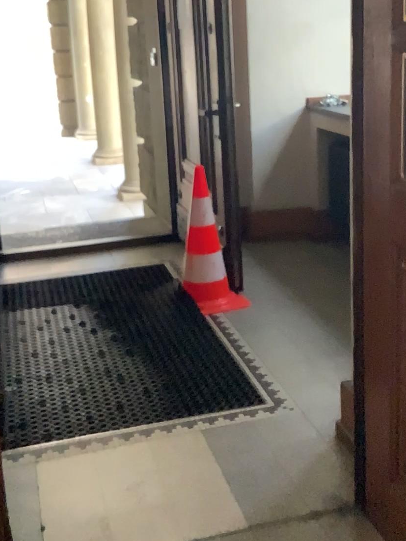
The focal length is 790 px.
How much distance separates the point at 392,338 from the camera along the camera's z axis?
6.95ft

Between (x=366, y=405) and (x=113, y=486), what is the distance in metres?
0.90

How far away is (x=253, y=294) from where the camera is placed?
14.1 ft

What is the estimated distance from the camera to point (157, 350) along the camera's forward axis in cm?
370

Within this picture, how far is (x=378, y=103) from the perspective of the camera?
6.82 feet

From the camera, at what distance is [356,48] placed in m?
2.06

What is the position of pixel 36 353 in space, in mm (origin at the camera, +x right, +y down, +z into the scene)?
(-773, 384, 3712)

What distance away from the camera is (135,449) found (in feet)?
9.40

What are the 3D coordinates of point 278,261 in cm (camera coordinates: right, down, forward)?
(47, -5, 484)

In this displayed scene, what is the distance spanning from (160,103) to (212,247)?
1.11 metres

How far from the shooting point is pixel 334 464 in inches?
106

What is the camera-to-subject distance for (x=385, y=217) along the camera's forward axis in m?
2.06

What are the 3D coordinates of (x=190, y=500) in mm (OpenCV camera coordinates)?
(-39, 725, 2547)

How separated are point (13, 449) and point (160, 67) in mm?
2691

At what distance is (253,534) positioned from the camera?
7.79 ft
